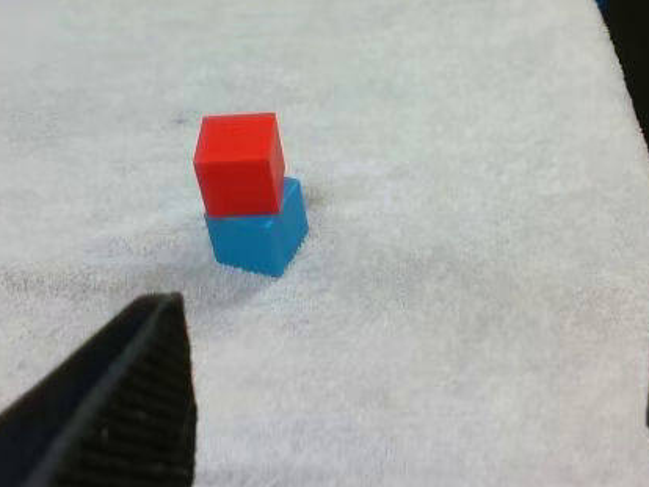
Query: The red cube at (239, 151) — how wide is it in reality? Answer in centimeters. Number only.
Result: 4.6
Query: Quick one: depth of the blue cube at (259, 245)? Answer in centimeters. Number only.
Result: 51.0
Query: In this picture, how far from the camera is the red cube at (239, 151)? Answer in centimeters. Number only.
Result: 48.8
